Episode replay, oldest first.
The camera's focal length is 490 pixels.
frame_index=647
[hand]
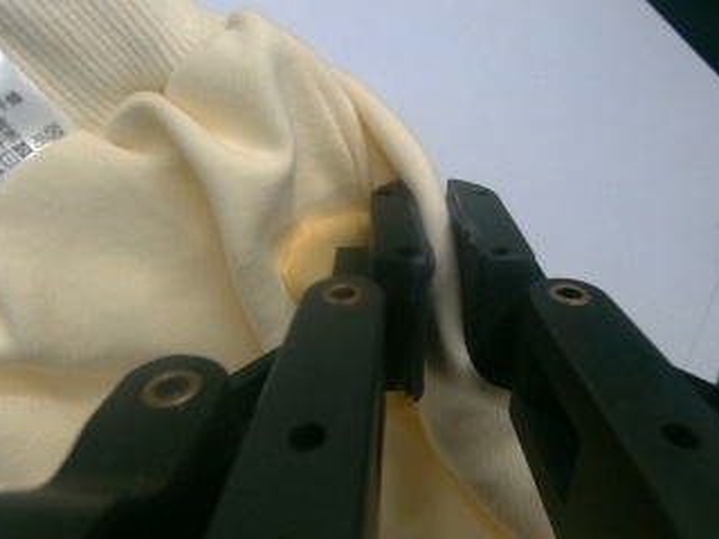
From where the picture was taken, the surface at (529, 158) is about 22.2 cm away.
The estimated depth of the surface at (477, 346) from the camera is 9.2 cm.
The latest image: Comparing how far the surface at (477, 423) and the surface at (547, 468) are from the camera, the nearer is the surface at (547, 468).
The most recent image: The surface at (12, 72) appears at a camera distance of 12.6 cm.
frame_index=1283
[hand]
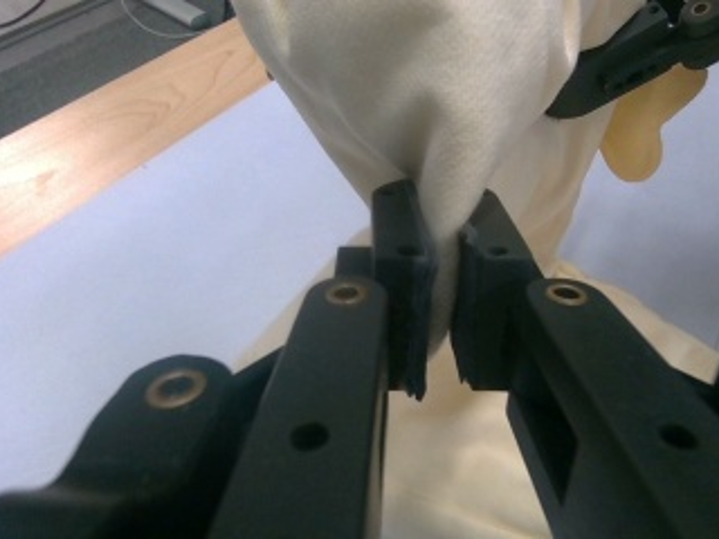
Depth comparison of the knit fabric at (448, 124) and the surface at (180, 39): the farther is the surface at (180, 39).
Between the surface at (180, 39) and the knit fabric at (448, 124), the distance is 156.4 cm.
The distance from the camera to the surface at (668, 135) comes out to 31.8 cm.
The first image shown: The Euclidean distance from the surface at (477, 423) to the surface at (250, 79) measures 9.5 cm.
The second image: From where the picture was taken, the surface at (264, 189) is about 27.1 cm away.
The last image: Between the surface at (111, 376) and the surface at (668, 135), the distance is 36.0 cm.
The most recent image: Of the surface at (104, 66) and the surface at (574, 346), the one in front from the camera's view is the surface at (574, 346).
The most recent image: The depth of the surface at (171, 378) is 6.7 cm.
